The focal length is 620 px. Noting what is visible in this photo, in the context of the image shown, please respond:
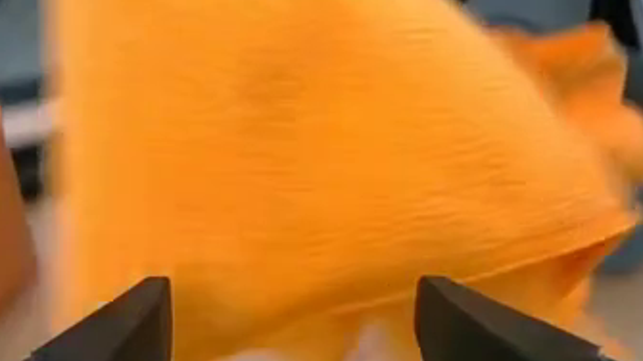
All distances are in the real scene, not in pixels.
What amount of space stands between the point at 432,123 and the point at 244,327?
5.8 centimetres

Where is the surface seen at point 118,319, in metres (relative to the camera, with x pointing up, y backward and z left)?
(-0.019, -0.083, 0.028)

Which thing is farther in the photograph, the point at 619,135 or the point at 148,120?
the point at 619,135

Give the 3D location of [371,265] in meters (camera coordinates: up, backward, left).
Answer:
(-0.017, -0.128, -0.010)

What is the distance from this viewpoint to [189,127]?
0.132 metres

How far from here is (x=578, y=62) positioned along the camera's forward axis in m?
0.424

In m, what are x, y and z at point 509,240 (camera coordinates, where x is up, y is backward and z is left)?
(-0.012, -0.130, -0.037)

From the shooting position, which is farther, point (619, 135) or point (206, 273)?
point (619, 135)

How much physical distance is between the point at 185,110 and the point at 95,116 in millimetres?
20

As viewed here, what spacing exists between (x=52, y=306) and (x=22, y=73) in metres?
2.890

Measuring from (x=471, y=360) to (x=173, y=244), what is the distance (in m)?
0.065

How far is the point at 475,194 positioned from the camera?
0.431 feet

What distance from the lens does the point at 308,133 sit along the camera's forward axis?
134 millimetres

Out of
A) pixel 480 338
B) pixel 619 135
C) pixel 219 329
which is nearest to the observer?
pixel 480 338

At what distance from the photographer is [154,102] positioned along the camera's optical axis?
0.435ft

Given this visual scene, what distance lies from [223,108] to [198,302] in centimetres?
4.1

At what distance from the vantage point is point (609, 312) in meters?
0.368

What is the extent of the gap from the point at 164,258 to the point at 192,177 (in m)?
0.018

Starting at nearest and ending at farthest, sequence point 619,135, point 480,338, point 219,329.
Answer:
point 480,338 < point 219,329 < point 619,135

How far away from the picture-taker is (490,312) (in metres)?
0.091

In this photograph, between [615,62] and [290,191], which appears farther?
[615,62]

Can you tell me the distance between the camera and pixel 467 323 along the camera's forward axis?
0.294 ft

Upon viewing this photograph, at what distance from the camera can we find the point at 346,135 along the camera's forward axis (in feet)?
0.441
